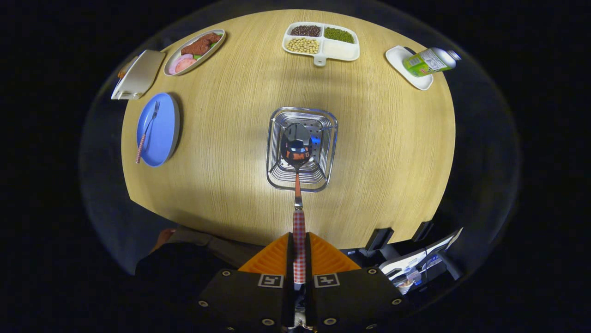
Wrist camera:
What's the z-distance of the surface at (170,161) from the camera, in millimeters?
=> 275 mm
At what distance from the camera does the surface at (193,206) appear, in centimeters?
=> 31.0 cm
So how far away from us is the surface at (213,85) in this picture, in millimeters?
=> 226 mm
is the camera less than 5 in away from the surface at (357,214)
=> nope
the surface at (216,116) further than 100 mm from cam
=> yep
